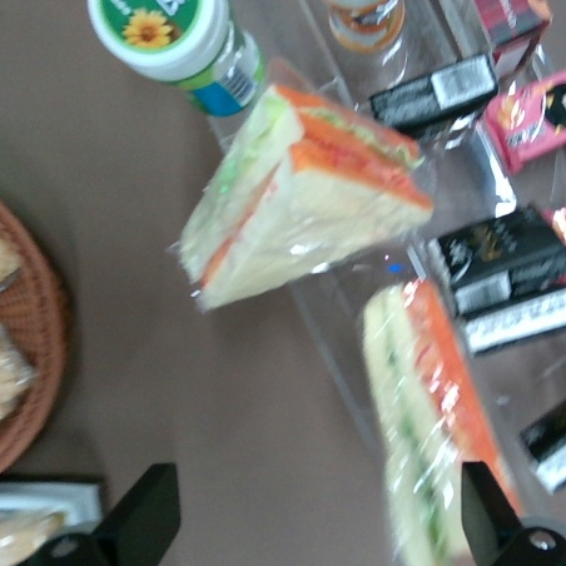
Operator: Gripper needs to go left or right to reach the sandwich located at (431, 438)?
Robot: Right.
Operator: how far is the sandwich located at (431, 438) in front of gripper along the direction its pointing
Robot: 6 centimeters.
